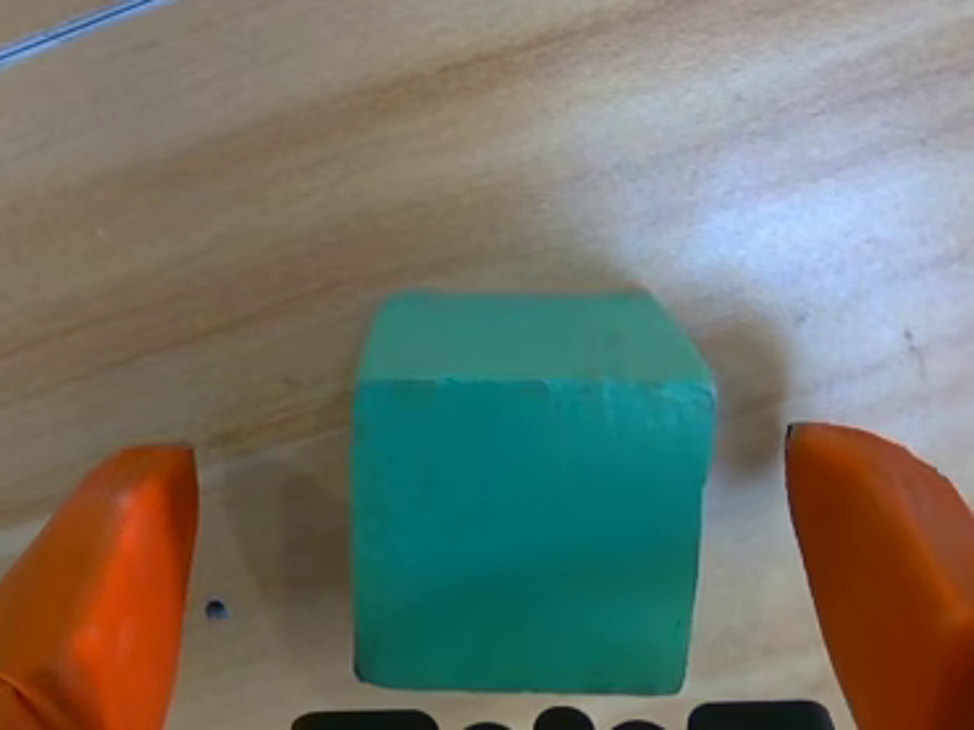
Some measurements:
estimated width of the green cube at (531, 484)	4.0 cm.
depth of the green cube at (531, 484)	11.7 cm.
